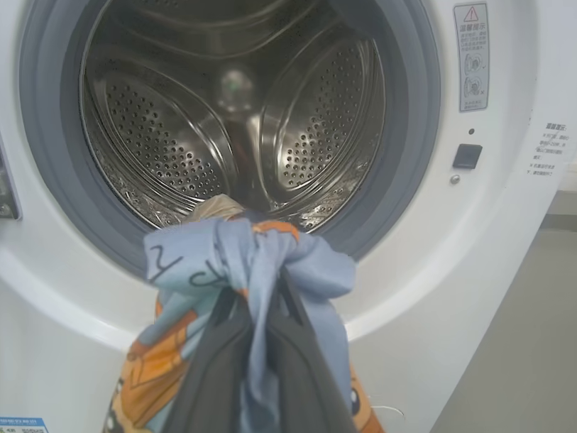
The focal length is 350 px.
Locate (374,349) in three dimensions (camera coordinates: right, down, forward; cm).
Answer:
(9.8, 15.2, 39.3)

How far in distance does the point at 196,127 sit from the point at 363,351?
45.0 centimetres

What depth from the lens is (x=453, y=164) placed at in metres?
0.324

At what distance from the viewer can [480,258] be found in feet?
1.162

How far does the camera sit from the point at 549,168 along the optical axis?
0.320 meters

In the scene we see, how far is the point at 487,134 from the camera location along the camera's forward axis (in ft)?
1.035

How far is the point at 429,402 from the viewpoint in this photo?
0.461m

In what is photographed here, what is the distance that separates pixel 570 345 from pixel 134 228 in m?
0.951

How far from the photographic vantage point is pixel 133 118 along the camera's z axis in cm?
59.5

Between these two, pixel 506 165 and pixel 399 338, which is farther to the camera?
pixel 399 338

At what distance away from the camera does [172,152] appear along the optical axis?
0.626 meters

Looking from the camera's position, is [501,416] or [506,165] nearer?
[506,165]

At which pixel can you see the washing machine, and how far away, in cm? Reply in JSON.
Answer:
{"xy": [510, 260], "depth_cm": 36.2}

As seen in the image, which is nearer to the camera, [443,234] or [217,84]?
[443,234]

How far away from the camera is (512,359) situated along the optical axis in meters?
0.725

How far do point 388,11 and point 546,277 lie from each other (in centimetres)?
109.7

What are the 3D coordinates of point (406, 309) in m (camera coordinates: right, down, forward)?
(0.125, 0.099, 0.370)

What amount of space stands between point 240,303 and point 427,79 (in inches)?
10.59
